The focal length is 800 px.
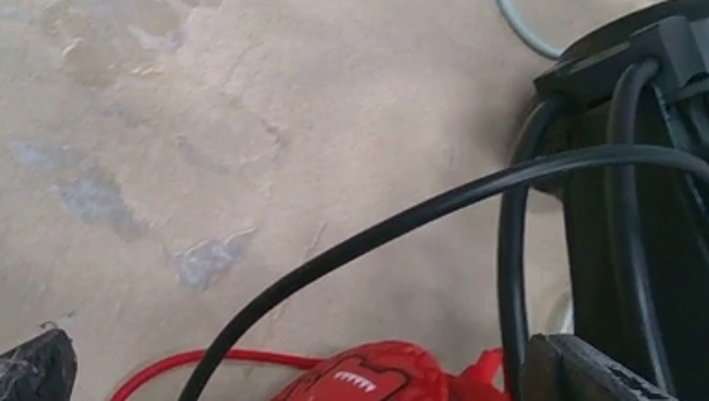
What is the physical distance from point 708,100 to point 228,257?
0.154 m

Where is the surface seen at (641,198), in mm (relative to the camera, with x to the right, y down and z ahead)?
(71, 0, 196)

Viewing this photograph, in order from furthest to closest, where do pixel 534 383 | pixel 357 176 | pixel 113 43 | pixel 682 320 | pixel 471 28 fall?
pixel 471 28
pixel 357 176
pixel 113 43
pixel 682 320
pixel 534 383

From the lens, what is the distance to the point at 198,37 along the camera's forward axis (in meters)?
0.233

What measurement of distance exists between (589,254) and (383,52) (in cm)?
10.8

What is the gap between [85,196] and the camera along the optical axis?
209 millimetres

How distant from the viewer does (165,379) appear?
0.717 ft

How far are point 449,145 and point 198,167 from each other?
10.2cm

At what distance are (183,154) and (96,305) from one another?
4.9 cm

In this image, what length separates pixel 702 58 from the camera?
0.786ft

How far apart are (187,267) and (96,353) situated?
0.113 ft

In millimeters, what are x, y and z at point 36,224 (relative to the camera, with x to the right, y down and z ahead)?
(-81, 6, 201)

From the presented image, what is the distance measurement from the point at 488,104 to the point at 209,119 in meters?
0.120

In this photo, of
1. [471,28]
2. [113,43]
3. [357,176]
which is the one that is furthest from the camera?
[471,28]

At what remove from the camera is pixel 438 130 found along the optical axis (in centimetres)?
28.9

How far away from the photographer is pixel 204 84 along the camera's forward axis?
0.233 m

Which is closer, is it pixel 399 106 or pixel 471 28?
pixel 399 106

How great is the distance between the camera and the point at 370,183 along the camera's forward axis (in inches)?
10.55

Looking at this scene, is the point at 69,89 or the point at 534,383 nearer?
the point at 534,383

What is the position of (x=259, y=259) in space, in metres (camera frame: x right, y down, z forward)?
(-0.029, 0.018, 0.239)

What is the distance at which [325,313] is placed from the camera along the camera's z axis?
253 millimetres

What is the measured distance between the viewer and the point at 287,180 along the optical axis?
0.248 m
